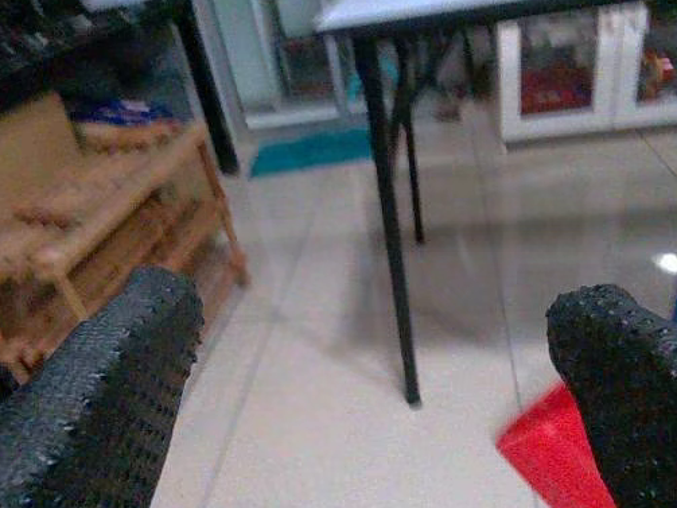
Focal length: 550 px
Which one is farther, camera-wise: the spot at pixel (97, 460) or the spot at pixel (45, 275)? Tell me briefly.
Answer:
The spot at pixel (45, 275) is further.
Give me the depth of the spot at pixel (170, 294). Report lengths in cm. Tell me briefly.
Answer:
Maybe 8.9 centimetres.
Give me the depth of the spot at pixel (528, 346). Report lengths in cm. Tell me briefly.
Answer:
Depth: 112.9 centimetres.
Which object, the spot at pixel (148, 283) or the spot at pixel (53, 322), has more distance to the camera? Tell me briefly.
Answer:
That's the spot at pixel (53, 322).
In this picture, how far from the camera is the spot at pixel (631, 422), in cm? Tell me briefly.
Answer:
Maybe 7.8 centimetres.
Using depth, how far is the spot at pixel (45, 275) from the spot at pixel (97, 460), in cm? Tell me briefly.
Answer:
Somewhere around 89.6 centimetres.
